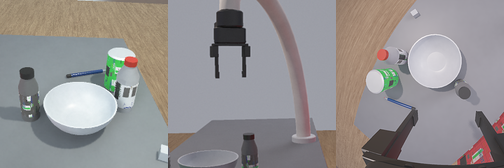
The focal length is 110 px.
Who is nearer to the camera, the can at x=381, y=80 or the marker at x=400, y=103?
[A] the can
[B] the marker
[A]
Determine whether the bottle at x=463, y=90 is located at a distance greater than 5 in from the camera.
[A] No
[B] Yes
[B]
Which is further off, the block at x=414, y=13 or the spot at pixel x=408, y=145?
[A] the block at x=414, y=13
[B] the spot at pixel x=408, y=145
[B]
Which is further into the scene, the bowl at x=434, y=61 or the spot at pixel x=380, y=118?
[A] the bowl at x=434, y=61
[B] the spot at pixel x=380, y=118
[B]
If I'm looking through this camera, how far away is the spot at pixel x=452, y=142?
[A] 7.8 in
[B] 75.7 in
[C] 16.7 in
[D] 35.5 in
[C]
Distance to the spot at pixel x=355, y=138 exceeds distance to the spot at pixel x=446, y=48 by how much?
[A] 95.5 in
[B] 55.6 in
[B]
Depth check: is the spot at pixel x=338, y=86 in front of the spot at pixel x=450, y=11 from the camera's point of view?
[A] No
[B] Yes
[A]
